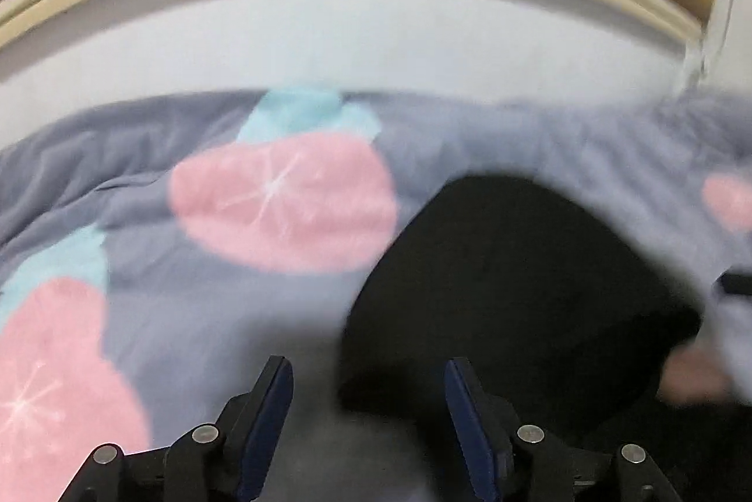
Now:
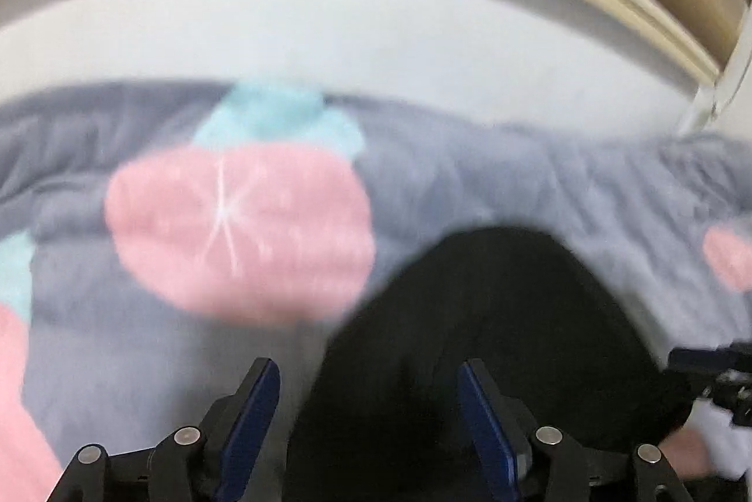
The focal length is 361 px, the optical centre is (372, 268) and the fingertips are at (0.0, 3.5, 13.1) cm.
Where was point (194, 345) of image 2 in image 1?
[255, 291]
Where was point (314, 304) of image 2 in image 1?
[352, 252]
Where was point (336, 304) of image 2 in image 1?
[370, 251]
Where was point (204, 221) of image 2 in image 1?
[256, 197]
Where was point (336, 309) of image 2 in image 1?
[370, 255]
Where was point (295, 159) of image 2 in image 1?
[324, 145]
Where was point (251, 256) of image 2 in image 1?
[297, 220]
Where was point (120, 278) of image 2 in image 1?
[187, 246]
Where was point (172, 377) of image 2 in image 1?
[237, 317]
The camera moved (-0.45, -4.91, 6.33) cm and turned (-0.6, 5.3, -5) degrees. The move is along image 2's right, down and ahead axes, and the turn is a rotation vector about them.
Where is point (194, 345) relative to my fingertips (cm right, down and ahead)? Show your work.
Match in image 1: (255, 291)
Lens distortion: too large to triangulate
Depth ≈ 22.8 cm
Right of the camera ≈ -12.5 cm
Down from the camera ≈ 5.4 cm
Offset = (right, down, depth) - fingertips = (-12.5, 5.4, 22.8) - (0.0, 3.5, 13.1) = (-12.5, 1.9, 9.7) cm
If I closed now, would that point be between the fingertips? no
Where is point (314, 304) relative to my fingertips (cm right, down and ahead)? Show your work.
Match in image 1: (352, 252)
Lens distortion: small
Without the rotation = (352, 252) rotated by (0.6, -5.3, 5) degrees = (320, 245)
Shift in y = 245 - 304 = -59 px
Pixels from centre = 245 - 268 = -23 px
Depth = (focal length * move down - pixels from centre * move ahead) / shift = (361 * (-4.91) - (-23) * 6.33) / (-59) = (-1772.51 - (-145.59)) / (-59) = -1626.92 / (-59) = 27.6 cm
Right of the camera = (x - centre x) * depth / focal length = (314 - 372) * 27.6 / 361 = -4.4 cm
Down from the camera = (y - centre y) * depth / focal length = (304 - 268) * 27.6 / 361 = 2.8 cm
Offset = (right, down, depth) - fingertips = (-4.4, 2.8, 27.6) - (0.0, 3.5, 13.1) = (-4.4, -0.7, 14.5) cm
If I closed now, would that point be between the fingertips? no
